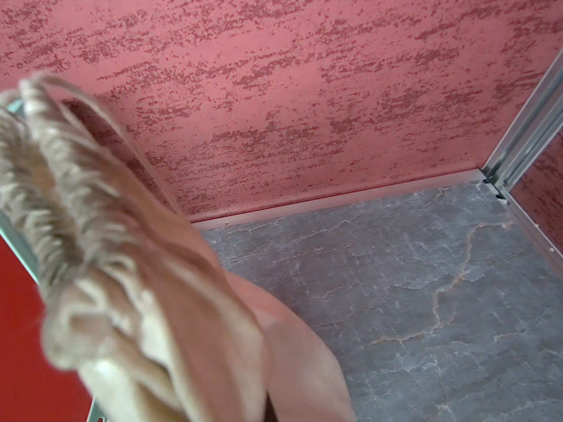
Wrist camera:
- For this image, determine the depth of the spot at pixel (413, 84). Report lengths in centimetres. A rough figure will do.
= 36
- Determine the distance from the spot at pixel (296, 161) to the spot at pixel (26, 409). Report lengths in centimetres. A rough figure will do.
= 39
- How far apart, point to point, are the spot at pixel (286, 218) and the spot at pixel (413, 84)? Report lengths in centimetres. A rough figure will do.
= 22
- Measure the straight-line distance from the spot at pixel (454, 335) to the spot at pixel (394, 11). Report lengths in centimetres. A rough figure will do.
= 32
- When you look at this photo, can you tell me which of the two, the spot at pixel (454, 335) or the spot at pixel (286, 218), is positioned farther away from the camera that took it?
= spot at pixel (286, 218)
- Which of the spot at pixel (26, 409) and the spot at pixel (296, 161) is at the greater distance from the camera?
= spot at pixel (296, 161)
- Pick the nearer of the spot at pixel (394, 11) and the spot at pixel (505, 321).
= spot at pixel (394, 11)
